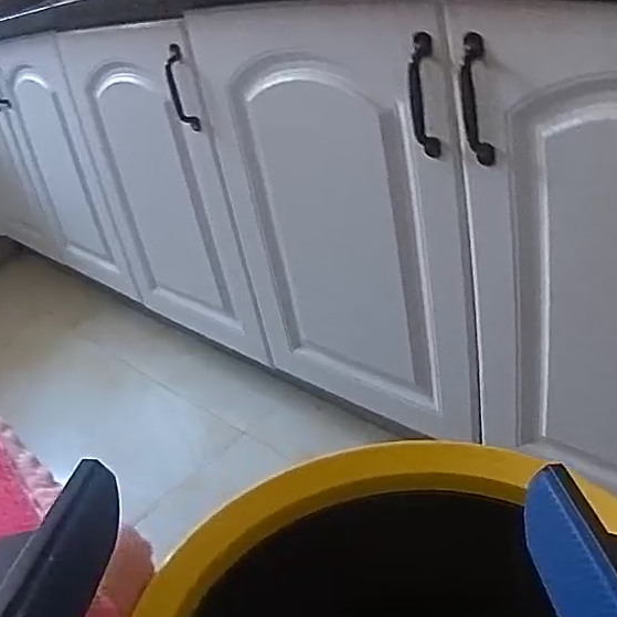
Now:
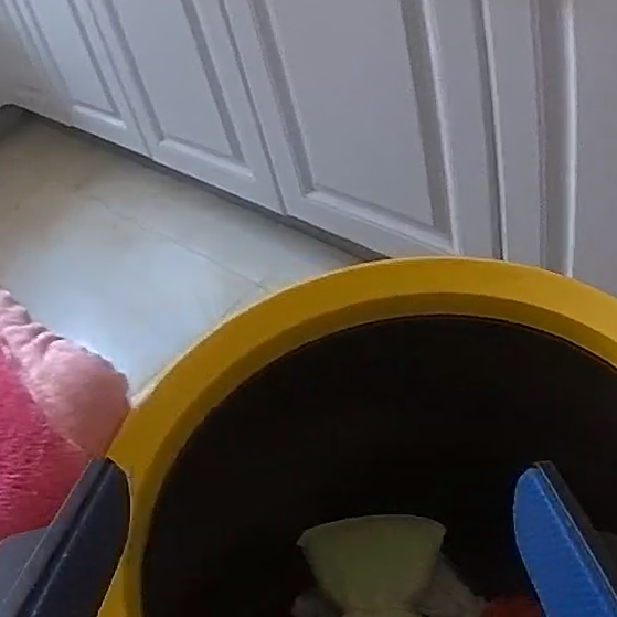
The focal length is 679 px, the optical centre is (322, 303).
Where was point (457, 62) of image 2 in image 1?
[439, 234]
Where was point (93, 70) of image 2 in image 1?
[90, 214]
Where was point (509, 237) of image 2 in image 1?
[486, 395]
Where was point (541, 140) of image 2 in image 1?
[517, 307]
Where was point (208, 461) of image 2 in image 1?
[219, 616]
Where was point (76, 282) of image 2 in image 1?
[67, 420]
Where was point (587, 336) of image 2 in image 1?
hidden
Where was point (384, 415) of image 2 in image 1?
[372, 574]
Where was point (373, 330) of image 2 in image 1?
[364, 504]
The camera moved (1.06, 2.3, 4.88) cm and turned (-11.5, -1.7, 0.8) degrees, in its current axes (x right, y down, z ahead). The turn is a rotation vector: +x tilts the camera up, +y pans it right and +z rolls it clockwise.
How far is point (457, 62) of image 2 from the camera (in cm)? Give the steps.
Match in image 1: (439, 234)
Lens distortion: too large to triangulate
Depth by eye ≈ 63.7 cm
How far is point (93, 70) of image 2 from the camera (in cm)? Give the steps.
Match in image 1: (90, 214)
Lens distortion: too large to triangulate
Depth by eye ≈ 123.5 cm
